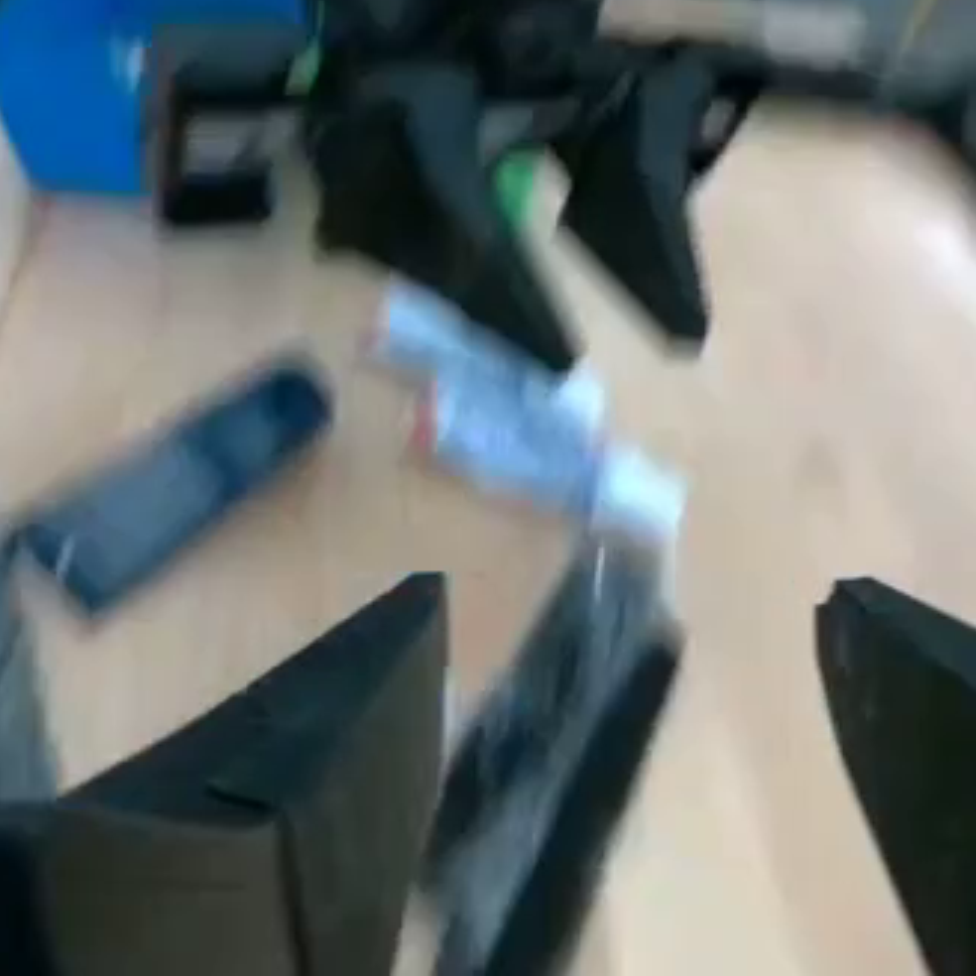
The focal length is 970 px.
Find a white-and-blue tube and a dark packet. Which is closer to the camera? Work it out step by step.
White-and-blue tube: pixel (519, 427), depth ≈ 33.8 cm
Dark packet: pixel (177, 486), depth ≈ 28.8 cm
Comparison: 28.8 < 33.8
Answer: dark packet
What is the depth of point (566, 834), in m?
0.249
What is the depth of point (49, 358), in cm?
33.6
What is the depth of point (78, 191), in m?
0.409
